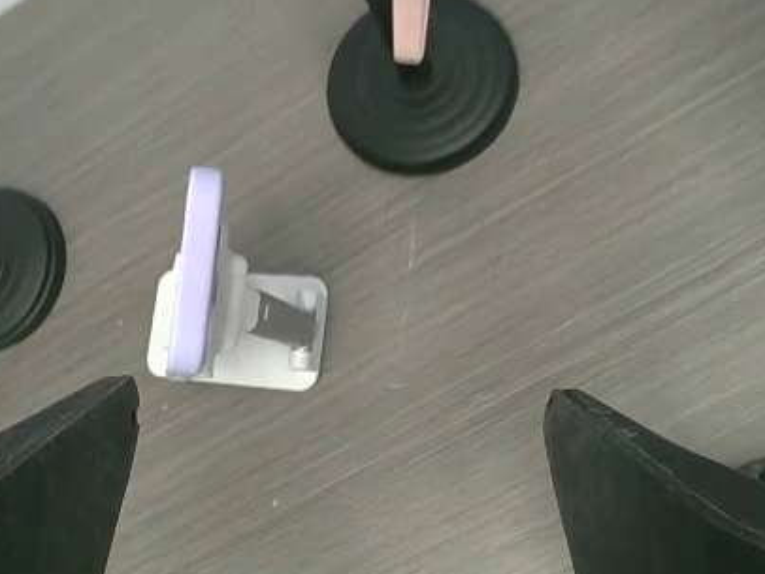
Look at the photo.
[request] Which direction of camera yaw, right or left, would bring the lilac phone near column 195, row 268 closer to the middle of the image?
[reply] left
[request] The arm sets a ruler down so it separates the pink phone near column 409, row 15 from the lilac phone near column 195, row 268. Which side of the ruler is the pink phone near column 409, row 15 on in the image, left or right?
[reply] right
